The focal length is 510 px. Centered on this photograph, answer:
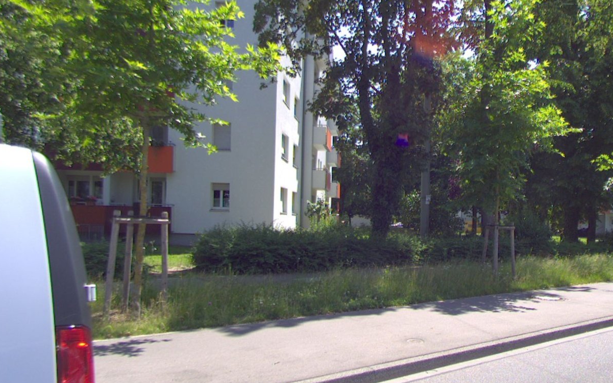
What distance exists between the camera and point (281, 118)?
24856mm

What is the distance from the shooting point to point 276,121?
23591mm

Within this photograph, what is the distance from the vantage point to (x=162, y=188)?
2489cm

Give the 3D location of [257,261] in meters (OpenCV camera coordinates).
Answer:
(-1.15, 1.62, 12.19)

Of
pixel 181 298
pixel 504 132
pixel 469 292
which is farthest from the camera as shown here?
pixel 504 132

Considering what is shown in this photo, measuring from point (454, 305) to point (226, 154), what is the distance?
1708 cm

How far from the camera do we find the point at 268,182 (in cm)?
2336

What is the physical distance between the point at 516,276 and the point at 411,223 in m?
7.72

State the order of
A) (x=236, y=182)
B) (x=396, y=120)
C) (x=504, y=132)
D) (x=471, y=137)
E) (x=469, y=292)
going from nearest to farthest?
(x=469, y=292)
(x=504, y=132)
(x=471, y=137)
(x=396, y=120)
(x=236, y=182)

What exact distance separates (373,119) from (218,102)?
870 cm

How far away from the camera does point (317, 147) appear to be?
111ft

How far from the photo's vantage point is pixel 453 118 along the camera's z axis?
12082 millimetres

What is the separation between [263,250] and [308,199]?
1961 cm

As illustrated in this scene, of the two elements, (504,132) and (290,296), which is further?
(504,132)

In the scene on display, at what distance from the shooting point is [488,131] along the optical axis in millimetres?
11341

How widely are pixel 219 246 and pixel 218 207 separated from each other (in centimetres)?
1135

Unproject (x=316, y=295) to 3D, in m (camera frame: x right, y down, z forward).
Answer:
(0.16, 1.60, 8.06)

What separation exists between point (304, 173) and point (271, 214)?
8.99 metres

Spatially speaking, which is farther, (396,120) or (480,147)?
(396,120)

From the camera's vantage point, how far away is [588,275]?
38.8ft

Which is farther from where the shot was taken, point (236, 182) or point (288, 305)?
point (236, 182)

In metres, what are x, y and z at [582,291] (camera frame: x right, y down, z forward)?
(5.81, 2.03, 9.98)

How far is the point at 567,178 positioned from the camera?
71.4 feet
